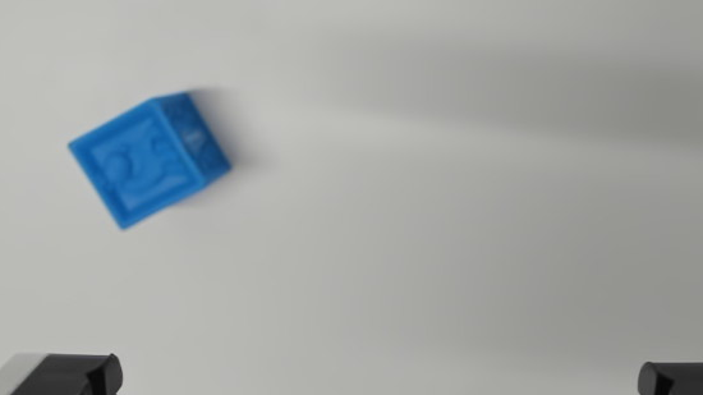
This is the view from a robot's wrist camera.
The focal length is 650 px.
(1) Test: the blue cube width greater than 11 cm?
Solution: no
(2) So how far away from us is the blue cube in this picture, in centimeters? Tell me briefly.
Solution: The blue cube has a depth from the camera of 34.8 cm.
